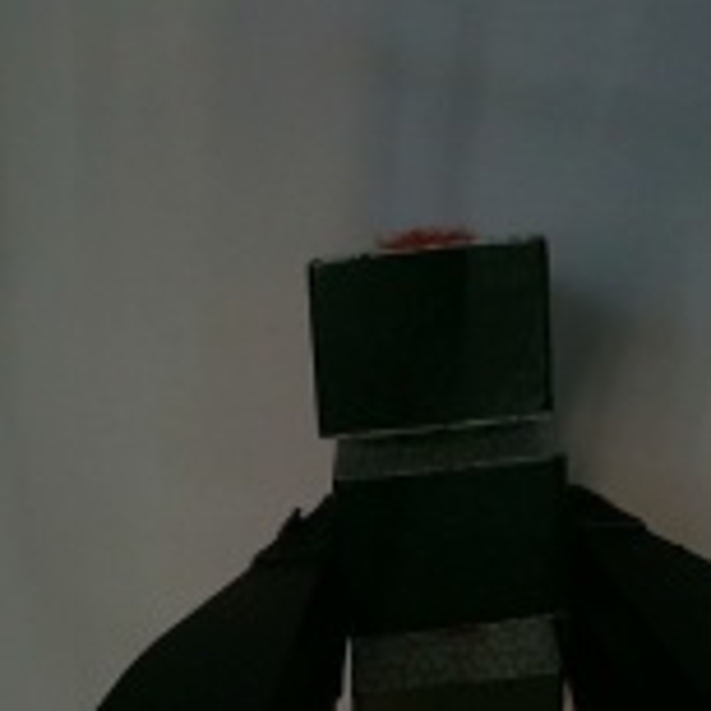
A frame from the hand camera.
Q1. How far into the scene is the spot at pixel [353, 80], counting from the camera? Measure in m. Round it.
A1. ~0.17 meters.

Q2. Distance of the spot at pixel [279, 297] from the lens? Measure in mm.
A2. ~191 millimeters.

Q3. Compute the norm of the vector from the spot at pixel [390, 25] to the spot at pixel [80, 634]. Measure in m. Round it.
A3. ~0.17 meters.

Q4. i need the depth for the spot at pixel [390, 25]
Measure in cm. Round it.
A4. ~17 centimeters.

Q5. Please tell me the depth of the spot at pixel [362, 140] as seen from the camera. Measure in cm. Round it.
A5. ~18 centimeters.

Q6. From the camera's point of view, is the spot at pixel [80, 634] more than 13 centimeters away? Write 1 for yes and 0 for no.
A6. 1

